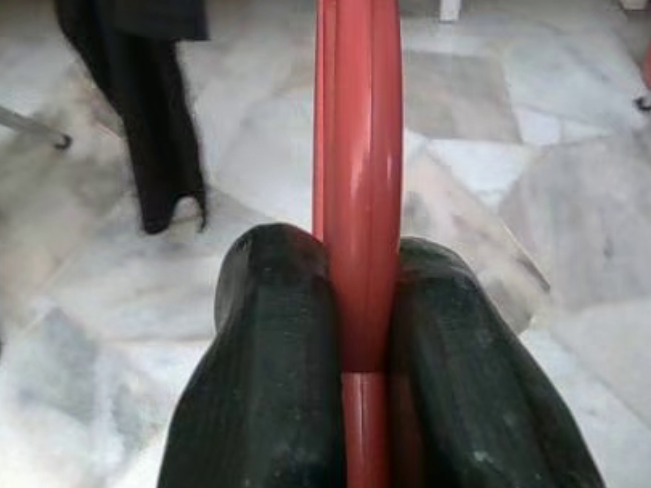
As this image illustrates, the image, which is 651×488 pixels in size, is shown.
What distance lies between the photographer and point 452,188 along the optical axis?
1.065m

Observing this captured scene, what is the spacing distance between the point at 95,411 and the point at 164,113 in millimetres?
398

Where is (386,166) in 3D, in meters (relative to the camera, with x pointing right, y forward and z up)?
(0.008, 0.081, 0.010)

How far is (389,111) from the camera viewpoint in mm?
83

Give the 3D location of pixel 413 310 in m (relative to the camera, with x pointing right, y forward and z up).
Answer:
(0.010, 0.073, -0.007)

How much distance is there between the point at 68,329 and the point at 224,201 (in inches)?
12.32

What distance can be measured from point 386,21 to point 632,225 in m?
1.031

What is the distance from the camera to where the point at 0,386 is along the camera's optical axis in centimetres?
86.7

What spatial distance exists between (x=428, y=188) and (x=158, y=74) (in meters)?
0.499

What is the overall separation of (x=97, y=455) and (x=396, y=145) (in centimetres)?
82.9

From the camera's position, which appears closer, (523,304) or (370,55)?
(370,55)

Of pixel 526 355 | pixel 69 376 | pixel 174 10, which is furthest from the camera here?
pixel 69 376

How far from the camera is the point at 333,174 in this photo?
8.2 cm

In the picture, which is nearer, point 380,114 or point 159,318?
point 380,114

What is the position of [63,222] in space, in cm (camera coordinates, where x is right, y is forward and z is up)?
(-42.8, 104.3, 3.6)

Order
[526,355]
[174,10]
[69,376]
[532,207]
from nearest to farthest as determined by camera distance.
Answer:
[526,355] → [174,10] → [69,376] → [532,207]

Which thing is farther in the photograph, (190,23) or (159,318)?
(159,318)

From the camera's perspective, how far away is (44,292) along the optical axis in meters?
0.956

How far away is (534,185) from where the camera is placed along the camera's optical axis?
1065 mm

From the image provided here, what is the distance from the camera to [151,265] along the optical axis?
98.0cm

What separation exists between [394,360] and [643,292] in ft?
3.164

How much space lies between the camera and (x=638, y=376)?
856 mm

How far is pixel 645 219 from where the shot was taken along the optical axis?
3.321 ft
